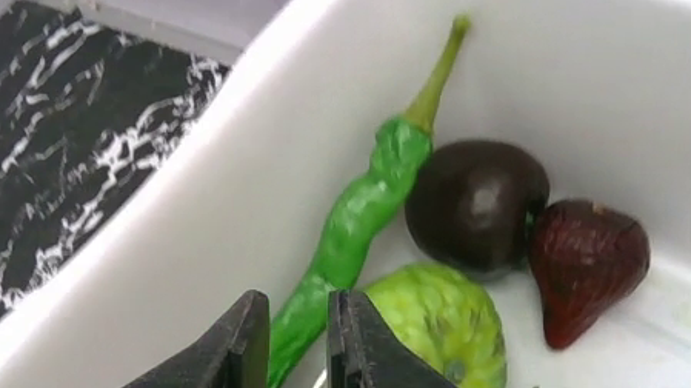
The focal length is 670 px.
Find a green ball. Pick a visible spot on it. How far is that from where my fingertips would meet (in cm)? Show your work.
Where the fingertips would meet: pixel (296, 302), depth: about 14.9 cm
Green ball: pixel (434, 307), depth: about 25.0 cm
Forward = object depth - fingertip depth = 25.0 - 14.9 = 10.1 cm
Right of the fingertips: about 4.6 cm
Down from the fingertips: about 1.3 cm
Distance = sqrt(forward^2 + right^2 + down^2) = sqrt(10.1^2 + 4.6^2 + 1.3^2) = 11.2 cm
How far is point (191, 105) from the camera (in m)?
0.458
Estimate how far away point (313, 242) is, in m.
0.284
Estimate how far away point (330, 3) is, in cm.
24.0
